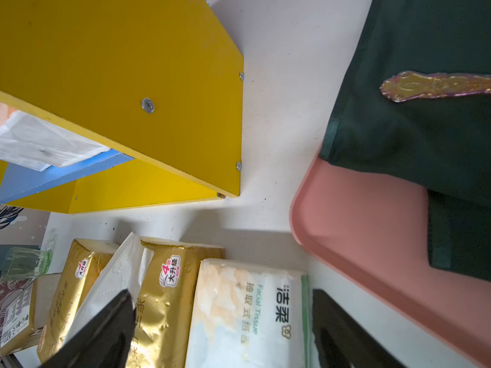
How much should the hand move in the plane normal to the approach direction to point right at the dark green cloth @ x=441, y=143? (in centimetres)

15.6 to the right, 4.5 up

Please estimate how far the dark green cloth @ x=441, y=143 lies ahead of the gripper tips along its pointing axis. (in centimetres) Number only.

8.1

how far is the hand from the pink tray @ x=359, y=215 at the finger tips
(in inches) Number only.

5.5

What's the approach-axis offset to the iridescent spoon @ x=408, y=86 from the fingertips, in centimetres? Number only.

12.0

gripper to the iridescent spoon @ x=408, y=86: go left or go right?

right

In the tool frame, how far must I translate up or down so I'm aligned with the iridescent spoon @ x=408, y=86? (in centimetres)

7.8 up

